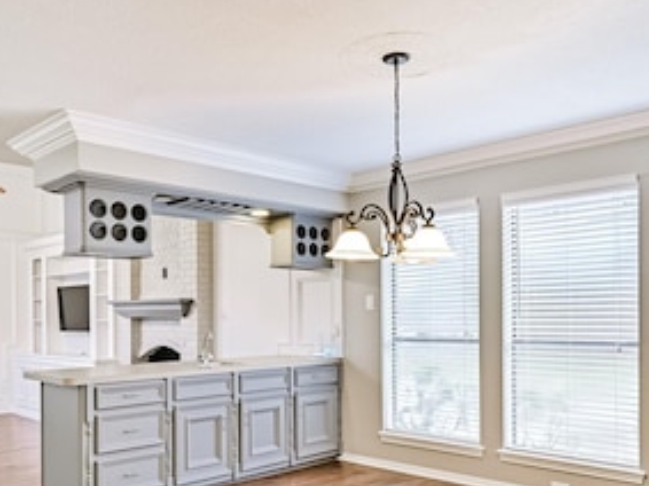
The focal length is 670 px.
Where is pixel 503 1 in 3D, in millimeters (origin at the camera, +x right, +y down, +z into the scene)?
(712, -957, 2858)

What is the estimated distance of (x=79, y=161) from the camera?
431 cm

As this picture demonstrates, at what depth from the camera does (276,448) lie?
17.9ft

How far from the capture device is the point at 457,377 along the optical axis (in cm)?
526

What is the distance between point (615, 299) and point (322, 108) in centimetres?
228

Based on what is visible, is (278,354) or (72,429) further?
(278,354)

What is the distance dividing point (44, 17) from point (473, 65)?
204 centimetres

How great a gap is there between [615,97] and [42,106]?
3.38 meters

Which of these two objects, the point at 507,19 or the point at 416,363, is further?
the point at 416,363

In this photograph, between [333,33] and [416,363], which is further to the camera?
[416,363]

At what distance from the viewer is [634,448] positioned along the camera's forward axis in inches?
170

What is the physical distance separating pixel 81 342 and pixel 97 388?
476cm

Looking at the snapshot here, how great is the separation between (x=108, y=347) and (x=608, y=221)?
19.9 feet

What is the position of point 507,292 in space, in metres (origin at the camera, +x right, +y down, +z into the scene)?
(1.34, 0.38, 5.00)

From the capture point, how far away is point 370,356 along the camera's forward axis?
229 inches

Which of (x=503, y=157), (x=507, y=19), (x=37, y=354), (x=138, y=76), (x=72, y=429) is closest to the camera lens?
(x=507, y=19)

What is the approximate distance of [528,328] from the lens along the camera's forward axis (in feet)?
16.0

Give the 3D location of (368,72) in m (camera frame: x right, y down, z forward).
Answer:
(0.22, -0.87, 3.62)

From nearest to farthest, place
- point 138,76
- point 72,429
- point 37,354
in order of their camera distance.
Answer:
point 138,76
point 72,429
point 37,354

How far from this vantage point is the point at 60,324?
28.9ft

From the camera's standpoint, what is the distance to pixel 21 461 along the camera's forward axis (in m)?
5.90

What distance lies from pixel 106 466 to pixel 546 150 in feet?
12.3

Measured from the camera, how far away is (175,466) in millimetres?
4756
